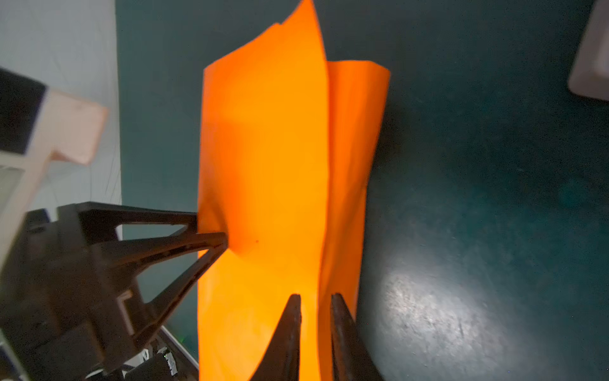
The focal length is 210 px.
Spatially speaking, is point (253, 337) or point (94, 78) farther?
point (94, 78)

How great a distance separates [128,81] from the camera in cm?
48.2

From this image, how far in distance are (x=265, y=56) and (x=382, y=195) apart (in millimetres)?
130

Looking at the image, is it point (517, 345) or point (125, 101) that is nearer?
point (517, 345)

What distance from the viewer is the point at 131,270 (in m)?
0.13

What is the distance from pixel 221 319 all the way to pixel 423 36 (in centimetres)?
27.3

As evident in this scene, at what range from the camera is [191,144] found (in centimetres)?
34.0

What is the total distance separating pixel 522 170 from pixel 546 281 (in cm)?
6.5

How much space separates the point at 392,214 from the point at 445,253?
44 mm

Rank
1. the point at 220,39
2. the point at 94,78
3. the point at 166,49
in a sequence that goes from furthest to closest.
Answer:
the point at 94,78
the point at 166,49
the point at 220,39

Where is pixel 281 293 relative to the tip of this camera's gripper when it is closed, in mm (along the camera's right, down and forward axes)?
(-19, 19, 55)

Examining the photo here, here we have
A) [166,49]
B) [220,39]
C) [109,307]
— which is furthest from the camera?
[166,49]

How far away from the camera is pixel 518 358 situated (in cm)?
13.8

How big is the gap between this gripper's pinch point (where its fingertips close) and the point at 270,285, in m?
0.07

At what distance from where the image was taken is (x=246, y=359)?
0.17 metres

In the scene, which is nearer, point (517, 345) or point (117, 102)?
point (517, 345)

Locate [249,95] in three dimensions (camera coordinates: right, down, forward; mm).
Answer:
(-40, -59, 148)

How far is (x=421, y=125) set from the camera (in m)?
0.16

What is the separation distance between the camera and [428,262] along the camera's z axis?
0.16 meters

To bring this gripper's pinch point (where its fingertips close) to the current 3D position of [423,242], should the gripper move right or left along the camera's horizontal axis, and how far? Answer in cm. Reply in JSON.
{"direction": "right", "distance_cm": 8.9}

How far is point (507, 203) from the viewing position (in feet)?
0.45

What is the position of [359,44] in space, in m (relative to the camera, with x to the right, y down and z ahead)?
(0.045, -0.115, 0.184)

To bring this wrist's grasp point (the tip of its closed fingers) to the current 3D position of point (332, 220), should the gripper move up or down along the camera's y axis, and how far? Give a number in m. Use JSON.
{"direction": "up", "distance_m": 0.032}

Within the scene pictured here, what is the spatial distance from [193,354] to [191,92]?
0.41 metres

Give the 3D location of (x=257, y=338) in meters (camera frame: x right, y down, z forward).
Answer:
(-0.040, 0.110, 0.166)

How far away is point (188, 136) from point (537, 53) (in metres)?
0.40

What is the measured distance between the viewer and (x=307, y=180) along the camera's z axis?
0.416ft
